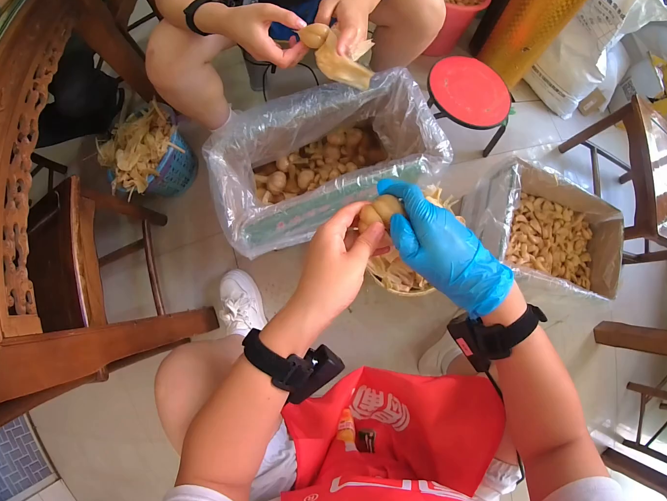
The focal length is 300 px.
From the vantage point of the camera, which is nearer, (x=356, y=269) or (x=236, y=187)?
(x=356, y=269)

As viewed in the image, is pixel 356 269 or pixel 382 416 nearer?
pixel 356 269

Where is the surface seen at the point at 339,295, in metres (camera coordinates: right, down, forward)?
(0.005, 0.038, 0.252)

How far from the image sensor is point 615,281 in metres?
0.475

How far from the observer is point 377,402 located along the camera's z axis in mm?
535

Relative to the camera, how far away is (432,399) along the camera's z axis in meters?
0.392

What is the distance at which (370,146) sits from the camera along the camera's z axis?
0.784 m

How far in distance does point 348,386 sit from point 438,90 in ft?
2.239

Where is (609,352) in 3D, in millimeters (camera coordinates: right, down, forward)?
(984, 391, 685)

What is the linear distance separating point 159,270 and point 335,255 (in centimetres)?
79.8

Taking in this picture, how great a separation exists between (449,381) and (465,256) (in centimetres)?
25.7

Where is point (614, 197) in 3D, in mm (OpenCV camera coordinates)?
(1066, -200, 752)

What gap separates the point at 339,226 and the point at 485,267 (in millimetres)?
145

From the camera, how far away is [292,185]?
75.9cm

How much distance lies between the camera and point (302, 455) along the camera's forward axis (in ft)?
1.114

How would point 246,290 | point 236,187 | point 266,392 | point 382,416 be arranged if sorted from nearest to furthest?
1. point 266,392
2. point 382,416
3. point 236,187
4. point 246,290

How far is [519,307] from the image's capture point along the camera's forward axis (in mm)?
244

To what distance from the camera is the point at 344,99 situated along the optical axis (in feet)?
1.764

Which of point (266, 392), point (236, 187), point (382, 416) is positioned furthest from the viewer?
point (236, 187)

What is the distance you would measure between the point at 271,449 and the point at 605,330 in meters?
0.977

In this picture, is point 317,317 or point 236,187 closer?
point 317,317

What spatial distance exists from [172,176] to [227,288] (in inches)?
13.34

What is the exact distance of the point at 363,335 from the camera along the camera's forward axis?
2.604ft
